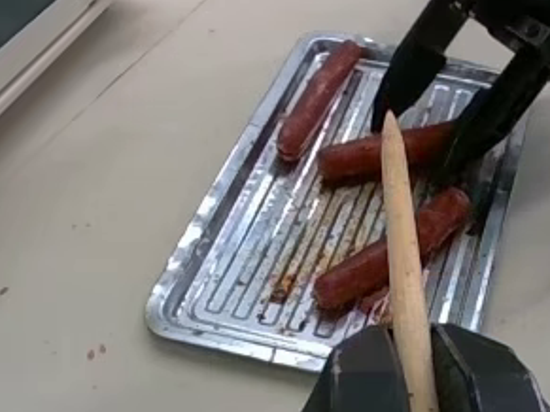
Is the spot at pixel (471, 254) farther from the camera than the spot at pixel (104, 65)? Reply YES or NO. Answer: NO
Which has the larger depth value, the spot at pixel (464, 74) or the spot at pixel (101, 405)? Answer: the spot at pixel (464, 74)
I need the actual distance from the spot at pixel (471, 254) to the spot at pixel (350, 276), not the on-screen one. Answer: 5.8 cm
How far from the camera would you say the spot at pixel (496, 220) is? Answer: 33.2 cm
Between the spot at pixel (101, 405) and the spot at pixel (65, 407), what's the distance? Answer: 1.5 cm
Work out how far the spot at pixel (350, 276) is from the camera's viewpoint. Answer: 30.1 cm
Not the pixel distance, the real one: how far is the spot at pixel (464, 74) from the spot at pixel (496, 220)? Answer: 11.8 cm
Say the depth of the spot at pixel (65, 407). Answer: 29.7 cm
